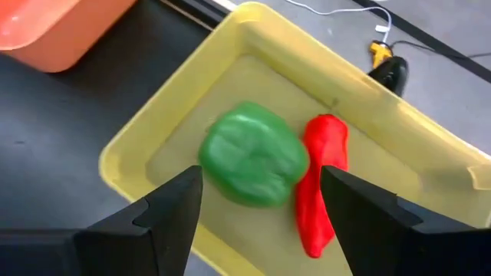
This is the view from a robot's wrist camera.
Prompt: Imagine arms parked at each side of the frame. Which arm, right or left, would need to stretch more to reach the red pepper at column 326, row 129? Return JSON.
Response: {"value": "left"}

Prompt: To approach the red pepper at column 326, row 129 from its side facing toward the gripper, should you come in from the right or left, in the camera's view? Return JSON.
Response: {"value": "left"}

